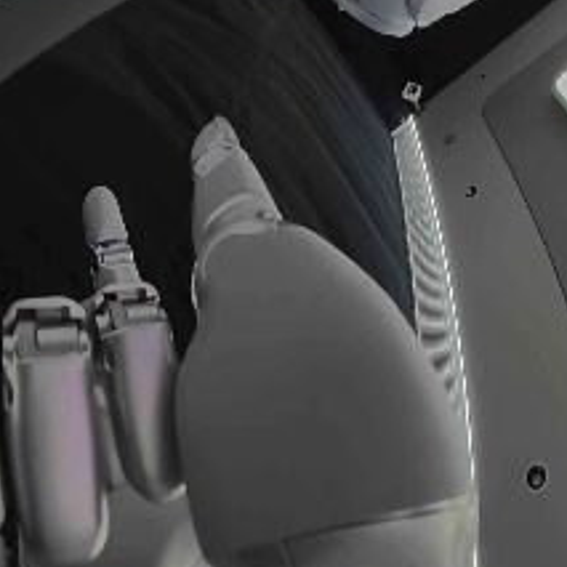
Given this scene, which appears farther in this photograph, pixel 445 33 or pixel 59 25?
pixel 445 33

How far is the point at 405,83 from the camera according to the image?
2842 mm

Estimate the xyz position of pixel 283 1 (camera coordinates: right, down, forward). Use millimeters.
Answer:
(61, -1470, 2082)

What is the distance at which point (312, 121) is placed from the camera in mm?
1658

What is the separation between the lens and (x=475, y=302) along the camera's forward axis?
1653 millimetres

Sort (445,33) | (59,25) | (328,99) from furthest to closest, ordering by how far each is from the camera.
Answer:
(445,33)
(328,99)
(59,25)

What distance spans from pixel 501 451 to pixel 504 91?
1967 mm

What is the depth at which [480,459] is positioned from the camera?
1261 millimetres

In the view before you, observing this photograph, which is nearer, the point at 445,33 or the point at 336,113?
the point at 336,113

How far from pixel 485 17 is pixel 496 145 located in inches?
42.95

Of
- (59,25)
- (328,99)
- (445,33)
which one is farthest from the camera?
(445,33)

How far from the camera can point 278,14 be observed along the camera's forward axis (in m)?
1.883

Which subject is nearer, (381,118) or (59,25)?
(59,25)

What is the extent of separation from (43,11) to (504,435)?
1.630 metres

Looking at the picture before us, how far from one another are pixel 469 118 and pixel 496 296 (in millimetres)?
1302

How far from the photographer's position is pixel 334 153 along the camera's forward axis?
174.3cm

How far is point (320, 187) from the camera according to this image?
4.841 ft

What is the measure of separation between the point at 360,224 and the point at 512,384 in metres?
0.879

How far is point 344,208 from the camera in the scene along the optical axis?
5.293 ft

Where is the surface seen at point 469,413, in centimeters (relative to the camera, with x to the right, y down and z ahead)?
(78.8, 42.7, 139.1)

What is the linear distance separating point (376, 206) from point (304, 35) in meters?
0.996

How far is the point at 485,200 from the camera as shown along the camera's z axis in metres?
1.913

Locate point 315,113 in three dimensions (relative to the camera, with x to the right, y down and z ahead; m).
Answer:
(0.177, -0.674, 1.722)
